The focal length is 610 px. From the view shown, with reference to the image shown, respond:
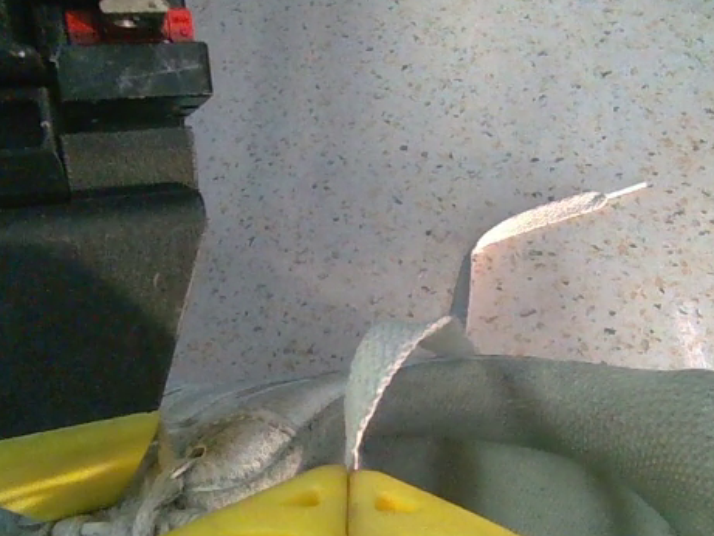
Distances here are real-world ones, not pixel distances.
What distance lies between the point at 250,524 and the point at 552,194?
21.6cm

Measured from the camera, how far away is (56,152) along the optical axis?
83 mm

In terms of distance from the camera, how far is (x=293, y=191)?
0.273 m

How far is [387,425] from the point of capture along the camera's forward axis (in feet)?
0.462

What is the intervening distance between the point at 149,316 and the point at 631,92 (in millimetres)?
258

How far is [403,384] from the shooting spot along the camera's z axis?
0.448 feet

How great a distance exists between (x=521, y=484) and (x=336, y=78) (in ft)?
0.716

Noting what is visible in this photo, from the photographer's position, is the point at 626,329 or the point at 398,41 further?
the point at 398,41

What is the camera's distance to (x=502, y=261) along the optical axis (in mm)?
244

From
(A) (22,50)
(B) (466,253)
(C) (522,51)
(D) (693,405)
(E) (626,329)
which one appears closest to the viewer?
(A) (22,50)

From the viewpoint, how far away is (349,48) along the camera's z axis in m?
0.312

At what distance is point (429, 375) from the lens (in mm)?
136

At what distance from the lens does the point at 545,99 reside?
0.280 m

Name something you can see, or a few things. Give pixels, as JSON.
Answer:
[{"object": "pale lace", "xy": [380, 364]}]

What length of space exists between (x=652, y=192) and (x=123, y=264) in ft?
0.748

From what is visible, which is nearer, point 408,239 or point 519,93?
point 408,239

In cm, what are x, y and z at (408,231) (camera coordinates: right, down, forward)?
(2.1, -1.5, 25.6)

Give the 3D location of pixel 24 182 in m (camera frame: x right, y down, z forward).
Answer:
(-0.046, -0.012, 0.081)
